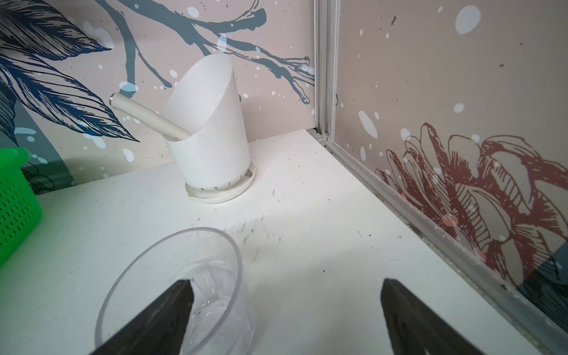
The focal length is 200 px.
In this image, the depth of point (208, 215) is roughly 29.6 cm.
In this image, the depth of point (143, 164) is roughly 45.4 cm.
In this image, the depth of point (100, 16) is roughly 33.7 cm.
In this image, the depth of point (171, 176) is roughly 38.7 cm.
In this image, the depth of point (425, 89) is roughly 26.7 cm.
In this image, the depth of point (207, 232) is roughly 15.6 cm.
